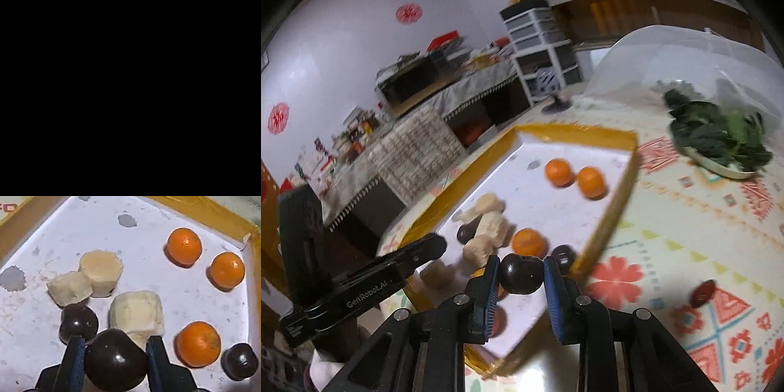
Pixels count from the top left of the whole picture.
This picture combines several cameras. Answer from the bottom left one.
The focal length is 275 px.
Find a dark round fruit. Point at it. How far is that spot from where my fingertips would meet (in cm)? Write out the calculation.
Where the fingertips would meet: pixel (115, 344), depth ≈ 13.1 cm
Dark round fruit: pixel (116, 361), depth ≈ 11.8 cm
Ahead = object depth - fingertip depth = 11.8 - 13.1 = -1.3 cm
Right of the fingertips ≈ 0.0 cm
Down from the fingertips ≈ 0.5 cm
Straight-line distance = sqrt(ahead^2 + right^2 + down^2) = sqrt((-1.3)^2 + 0.0^2 + 0.5^2) = 1.4 cm
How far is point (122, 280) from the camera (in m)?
0.237
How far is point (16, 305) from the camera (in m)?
0.187
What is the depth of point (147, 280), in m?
0.246
